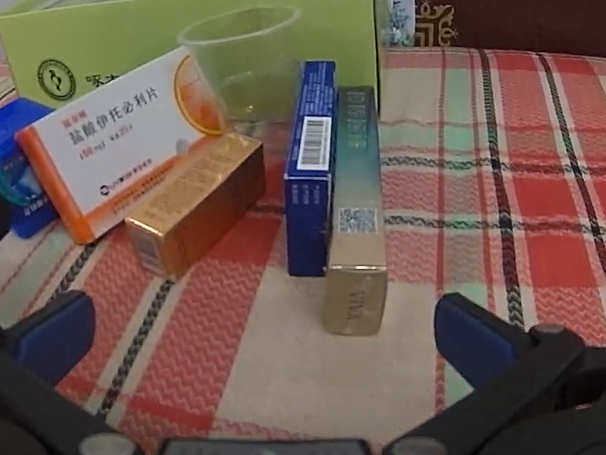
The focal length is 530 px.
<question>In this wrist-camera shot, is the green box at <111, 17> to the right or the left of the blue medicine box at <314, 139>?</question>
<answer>Left.</answer>
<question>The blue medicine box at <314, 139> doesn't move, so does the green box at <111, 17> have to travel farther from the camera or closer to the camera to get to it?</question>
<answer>Closer.</answer>
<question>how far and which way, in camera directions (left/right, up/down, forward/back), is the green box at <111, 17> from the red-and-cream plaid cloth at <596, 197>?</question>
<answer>280 millimetres left, 114 millimetres up and 80 millimetres forward.</answer>
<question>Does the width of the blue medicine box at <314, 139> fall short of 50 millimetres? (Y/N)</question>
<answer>Y.</answer>
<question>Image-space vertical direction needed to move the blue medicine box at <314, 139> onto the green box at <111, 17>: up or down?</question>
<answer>Up.</answer>
